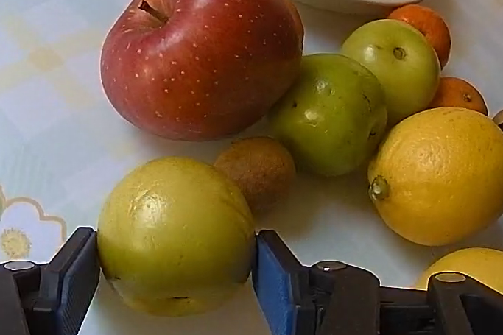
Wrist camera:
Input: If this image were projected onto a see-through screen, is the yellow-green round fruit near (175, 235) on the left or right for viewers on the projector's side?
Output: Left
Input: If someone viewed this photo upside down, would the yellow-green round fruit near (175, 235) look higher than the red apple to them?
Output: Yes
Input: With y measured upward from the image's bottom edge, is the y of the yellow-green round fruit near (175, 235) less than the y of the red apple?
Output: Yes
